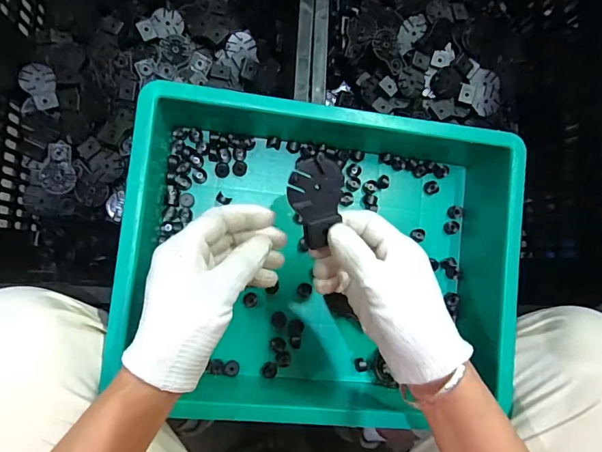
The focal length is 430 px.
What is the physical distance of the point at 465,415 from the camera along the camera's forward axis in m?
0.277

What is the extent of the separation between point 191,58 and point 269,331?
37.9cm

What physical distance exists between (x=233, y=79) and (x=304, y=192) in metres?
0.348

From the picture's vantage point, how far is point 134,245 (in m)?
0.341

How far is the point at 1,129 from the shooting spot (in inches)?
19.89

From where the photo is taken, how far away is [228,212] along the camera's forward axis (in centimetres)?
29.4

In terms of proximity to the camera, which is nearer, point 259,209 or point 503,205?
point 259,209

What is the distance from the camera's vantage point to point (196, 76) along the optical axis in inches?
22.18

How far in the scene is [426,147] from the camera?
1.478ft

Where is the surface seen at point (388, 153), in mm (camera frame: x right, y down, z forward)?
(90, -74, 444)

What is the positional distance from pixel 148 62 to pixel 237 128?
0.223 m

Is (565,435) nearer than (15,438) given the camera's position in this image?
No

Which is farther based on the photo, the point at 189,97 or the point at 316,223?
the point at 189,97

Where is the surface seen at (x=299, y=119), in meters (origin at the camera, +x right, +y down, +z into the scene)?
(-0.001, -0.107, 0.433)

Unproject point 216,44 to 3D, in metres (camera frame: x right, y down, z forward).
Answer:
(-0.115, -0.246, 0.581)

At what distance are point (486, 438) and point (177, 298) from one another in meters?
0.214

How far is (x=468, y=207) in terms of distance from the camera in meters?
0.449

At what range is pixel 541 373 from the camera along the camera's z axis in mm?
358

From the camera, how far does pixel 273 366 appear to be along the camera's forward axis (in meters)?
0.418

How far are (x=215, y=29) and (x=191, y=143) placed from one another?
0.831ft

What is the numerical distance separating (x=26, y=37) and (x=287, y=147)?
0.385 m

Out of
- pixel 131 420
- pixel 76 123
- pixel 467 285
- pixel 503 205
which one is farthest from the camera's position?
pixel 76 123

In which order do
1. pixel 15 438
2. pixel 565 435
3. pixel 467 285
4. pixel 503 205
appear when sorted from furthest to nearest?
pixel 467 285
pixel 503 205
pixel 565 435
pixel 15 438
